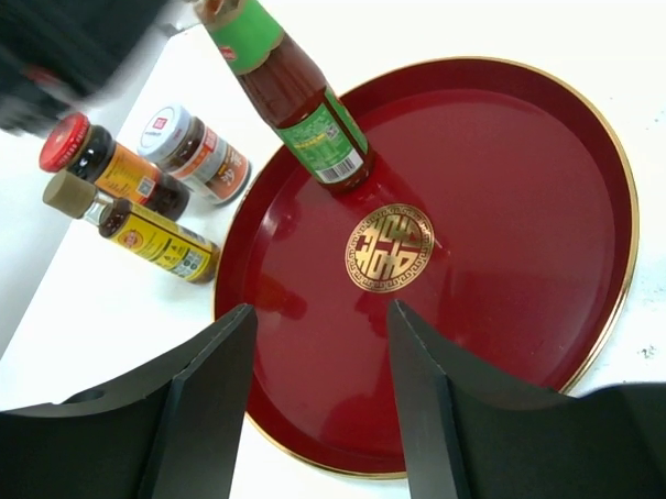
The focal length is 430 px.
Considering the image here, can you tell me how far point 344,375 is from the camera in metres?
0.288

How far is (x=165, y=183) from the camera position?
47.6 cm

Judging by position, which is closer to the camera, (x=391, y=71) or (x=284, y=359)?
(x=284, y=359)

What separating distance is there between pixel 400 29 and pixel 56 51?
0.345 meters

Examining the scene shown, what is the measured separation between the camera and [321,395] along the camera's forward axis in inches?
11.44

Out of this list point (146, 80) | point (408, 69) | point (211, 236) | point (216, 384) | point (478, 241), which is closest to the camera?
point (216, 384)

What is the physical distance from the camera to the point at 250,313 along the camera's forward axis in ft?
0.443

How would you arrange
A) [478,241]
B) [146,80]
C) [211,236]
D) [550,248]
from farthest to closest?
[146,80] → [211,236] → [478,241] → [550,248]

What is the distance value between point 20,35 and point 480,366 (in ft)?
0.578

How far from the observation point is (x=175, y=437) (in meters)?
0.073

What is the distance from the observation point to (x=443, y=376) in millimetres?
81

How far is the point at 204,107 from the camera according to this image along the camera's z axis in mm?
577

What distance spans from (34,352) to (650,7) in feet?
2.351

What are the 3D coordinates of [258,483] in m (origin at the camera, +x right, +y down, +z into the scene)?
(-0.051, 0.161, 0.294)

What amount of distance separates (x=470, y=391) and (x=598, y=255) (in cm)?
20.4

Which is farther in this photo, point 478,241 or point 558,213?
point 478,241

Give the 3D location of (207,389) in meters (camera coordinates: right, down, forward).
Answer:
(-0.027, 0.030, 0.091)

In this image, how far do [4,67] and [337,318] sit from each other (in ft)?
0.749

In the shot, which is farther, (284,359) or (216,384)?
(284,359)

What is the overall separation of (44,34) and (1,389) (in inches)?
23.35

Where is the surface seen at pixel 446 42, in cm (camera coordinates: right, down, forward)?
(9.8, -18.0, 37.5)

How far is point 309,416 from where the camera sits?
28.9 centimetres

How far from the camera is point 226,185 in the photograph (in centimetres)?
43.3
